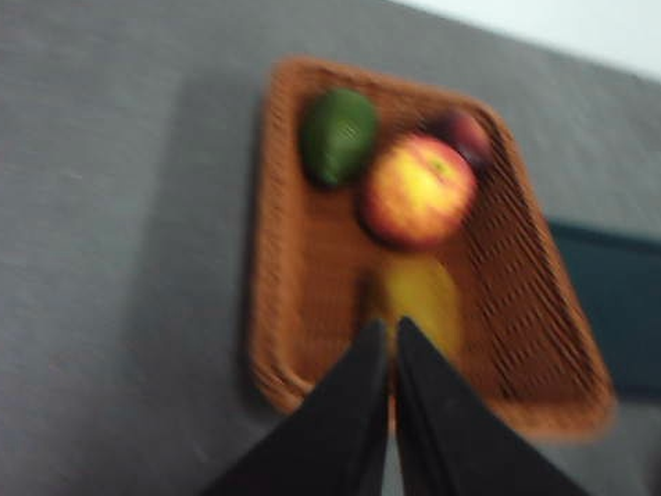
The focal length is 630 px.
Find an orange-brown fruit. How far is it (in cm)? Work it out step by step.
Location: (420, 293)
Edge pixels: (376, 283), (460, 315)
Apparent size = √((460 − 376)² + (315 − 283)²) = 90 px
True size ≈ 5.1 cm
Distance from the camera = focal length × true size / apparent size = 630 × 5.1 / 90 = 35.7 cm
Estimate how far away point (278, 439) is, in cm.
8.1
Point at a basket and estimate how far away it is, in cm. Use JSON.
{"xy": [300, 311], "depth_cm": 36.8}
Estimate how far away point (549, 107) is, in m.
0.71
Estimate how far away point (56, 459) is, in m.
0.28
